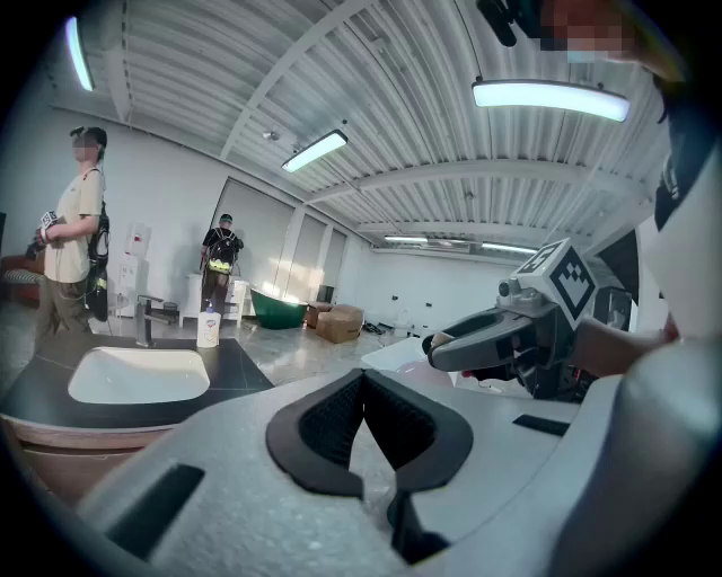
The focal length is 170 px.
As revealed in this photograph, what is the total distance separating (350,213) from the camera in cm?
415.5

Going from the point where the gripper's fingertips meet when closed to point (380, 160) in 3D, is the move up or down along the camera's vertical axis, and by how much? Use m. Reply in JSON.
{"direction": "up", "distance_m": 1.858}

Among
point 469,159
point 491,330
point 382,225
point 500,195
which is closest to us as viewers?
point 491,330

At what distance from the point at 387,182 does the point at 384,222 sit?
2006 millimetres

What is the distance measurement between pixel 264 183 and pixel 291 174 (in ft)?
2.144

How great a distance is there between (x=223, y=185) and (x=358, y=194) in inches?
99.42

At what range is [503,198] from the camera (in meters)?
2.058

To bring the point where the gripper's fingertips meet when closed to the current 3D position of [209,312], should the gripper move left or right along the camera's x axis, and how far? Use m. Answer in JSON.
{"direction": "left", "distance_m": 0.623}

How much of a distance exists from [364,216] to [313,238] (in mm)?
1434

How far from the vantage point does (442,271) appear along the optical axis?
4.429 meters

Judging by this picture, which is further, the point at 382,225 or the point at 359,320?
the point at 382,225

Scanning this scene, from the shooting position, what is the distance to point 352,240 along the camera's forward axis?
16.724 feet

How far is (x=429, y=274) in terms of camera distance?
463.4 centimetres

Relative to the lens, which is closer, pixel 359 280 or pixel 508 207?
pixel 508 207

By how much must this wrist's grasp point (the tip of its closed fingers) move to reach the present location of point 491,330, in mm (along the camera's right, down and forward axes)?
(110, -13, 21)

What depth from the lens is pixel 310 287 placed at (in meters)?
4.330

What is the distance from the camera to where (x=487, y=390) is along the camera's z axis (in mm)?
2013

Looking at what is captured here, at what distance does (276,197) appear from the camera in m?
3.108

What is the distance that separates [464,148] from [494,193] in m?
1.045

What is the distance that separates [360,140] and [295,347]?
3.106m

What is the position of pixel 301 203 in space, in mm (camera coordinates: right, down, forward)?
(-1407, -1950, 3606)

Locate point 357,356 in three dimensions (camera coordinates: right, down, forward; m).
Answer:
(-0.087, 1.184, 2.742)

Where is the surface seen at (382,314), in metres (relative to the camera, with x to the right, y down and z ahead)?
(0.660, 0.898, 5.313)

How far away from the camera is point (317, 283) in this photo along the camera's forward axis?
4477 millimetres

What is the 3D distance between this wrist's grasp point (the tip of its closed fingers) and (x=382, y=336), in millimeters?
4623

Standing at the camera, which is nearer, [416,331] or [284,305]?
[284,305]

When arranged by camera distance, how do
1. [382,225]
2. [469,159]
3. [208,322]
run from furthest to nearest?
1. [382,225]
2. [469,159]
3. [208,322]
